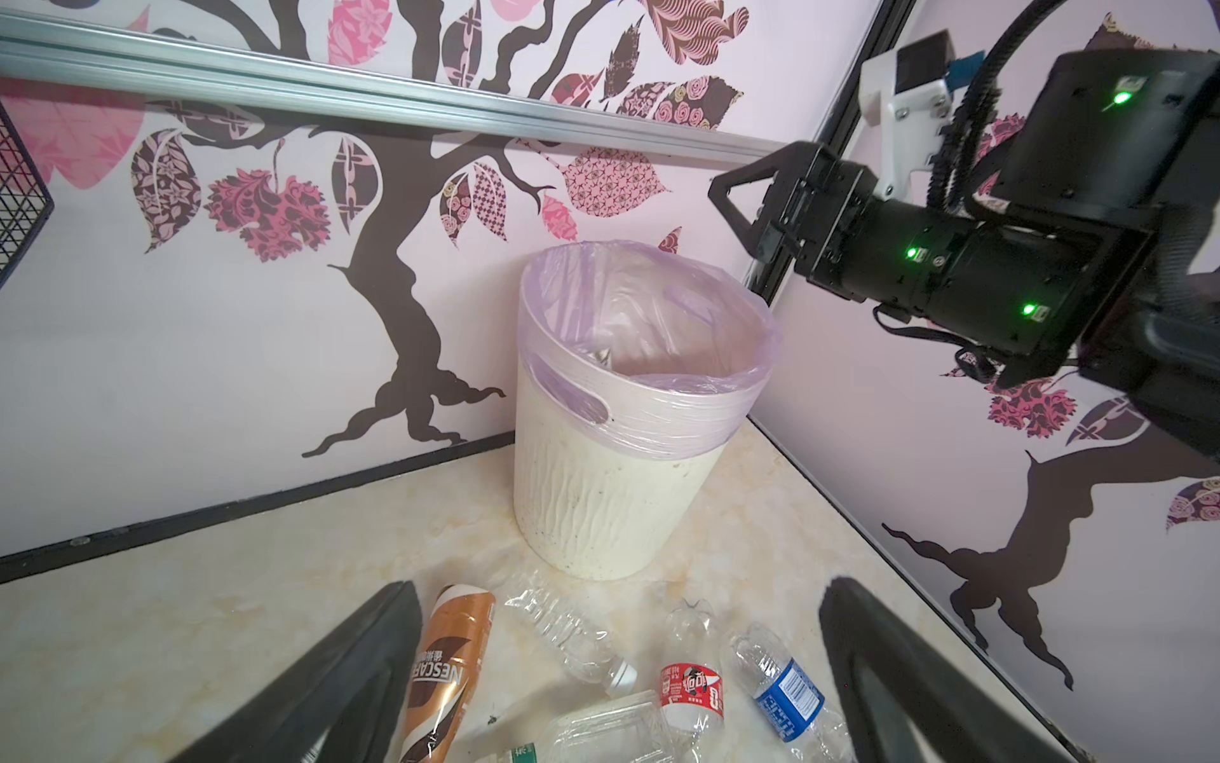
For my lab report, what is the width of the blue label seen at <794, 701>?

~2.1 inches

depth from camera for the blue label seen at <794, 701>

~16.3 inches

